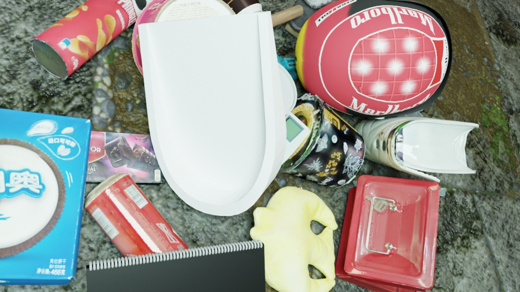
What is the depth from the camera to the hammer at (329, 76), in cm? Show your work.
Edge pixels: (299, 30), (426, 106)
Actual size parallel to the image plane ~ 29.1 cm
Size in the image = sqrt((426 - 299)**2 + (106 - 30)**2) = 148 px
Focal length ~ 470 px
Distance = focal length * actual size / size in the image = 470 * 29.1 / 148 = 92.4 cm
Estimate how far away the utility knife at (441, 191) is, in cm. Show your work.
Edge pixels: (354, 181), (447, 193)
Actual size parallel to the image plane ~ 17.2 cm
Size in the image = sqrt((447 - 354)**2 + (193 - 181)**2) = 94 px
Distance = focal length * actual size / size in the image = 470 * 17.2 / 94 = 86.0 cm
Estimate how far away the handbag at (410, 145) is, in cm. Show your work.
Edge pixels: (355, 128), (467, 136)
Actual size parallel to the image plane ~ 18.4 cm
Size in the image = sqrt((467 - 355)**2 + (136 - 128)**2) = 112 px
Distance = focal length * actual size / size in the image = 470 * 18.4 / 112 = 77.2 cm
